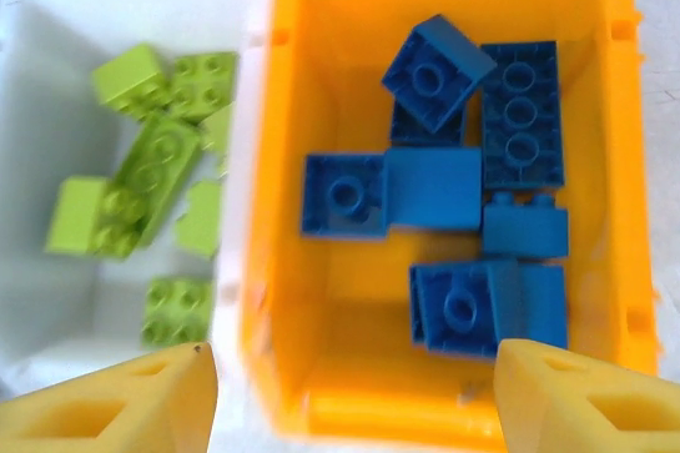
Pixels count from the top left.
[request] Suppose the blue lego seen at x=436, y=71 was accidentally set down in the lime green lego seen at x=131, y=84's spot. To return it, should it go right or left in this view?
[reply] Right
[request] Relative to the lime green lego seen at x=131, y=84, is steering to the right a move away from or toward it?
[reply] Away from
